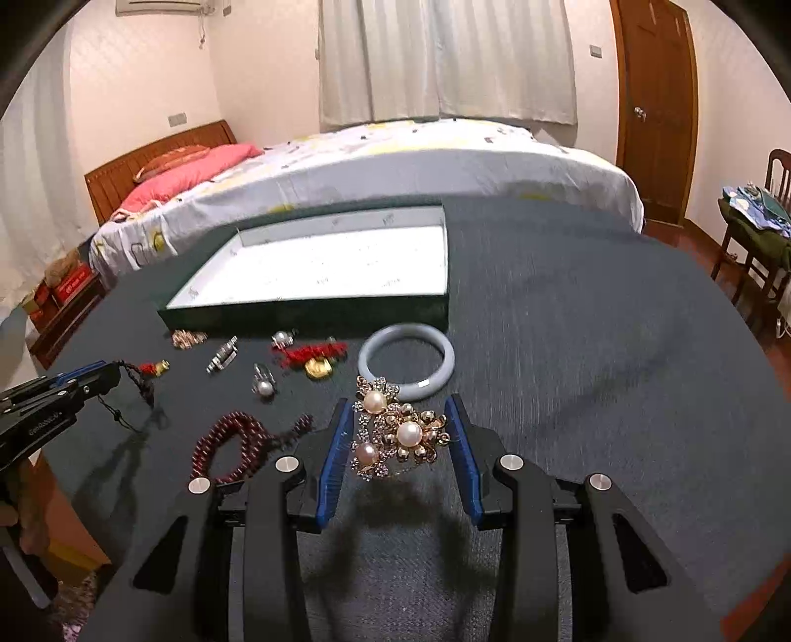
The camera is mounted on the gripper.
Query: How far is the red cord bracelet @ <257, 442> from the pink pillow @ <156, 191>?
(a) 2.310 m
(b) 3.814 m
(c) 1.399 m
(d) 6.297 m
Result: c
